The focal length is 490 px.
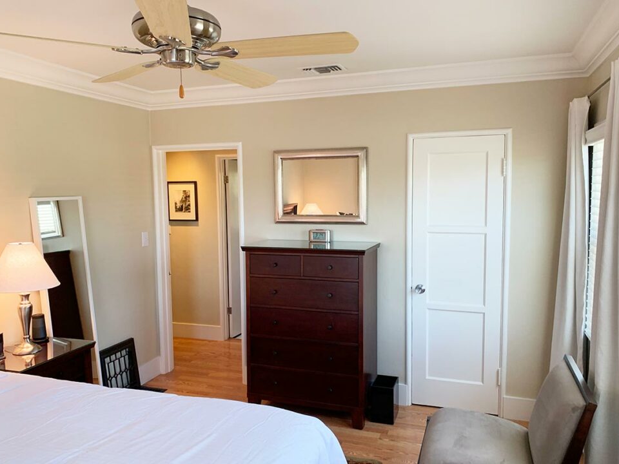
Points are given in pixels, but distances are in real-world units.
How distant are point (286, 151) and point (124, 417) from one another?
2.46 meters

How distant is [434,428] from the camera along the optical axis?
249 centimetres

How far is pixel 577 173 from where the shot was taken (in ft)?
10.0

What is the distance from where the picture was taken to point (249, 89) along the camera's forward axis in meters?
3.94

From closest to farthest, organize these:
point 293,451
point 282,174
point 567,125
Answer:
point 293,451, point 567,125, point 282,174

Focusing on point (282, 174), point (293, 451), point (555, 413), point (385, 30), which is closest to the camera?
point (293, 451)

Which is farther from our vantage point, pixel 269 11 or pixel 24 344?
pixel 24 344

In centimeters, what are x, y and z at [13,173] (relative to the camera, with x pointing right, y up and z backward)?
(-188, 37, -312)

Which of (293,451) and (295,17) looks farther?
(295,17)

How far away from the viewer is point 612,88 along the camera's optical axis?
7.43 feet

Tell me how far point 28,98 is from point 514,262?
347cm

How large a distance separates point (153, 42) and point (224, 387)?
307cm

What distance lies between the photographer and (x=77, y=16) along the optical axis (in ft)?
7.80

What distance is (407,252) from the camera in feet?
12.2

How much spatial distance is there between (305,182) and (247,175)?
521mm

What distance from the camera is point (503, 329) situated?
357 cm

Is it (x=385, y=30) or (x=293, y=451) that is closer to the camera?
(x=293, y=451)

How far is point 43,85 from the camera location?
331 cm

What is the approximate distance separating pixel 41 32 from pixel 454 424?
2.95 metres

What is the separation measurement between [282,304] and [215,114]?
67.8 inches

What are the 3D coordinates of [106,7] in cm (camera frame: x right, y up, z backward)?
(-94, 103, -226)

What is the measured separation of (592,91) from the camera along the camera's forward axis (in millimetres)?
3068

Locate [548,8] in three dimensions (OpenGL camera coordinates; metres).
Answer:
(1.13, 1.07, -2.36)
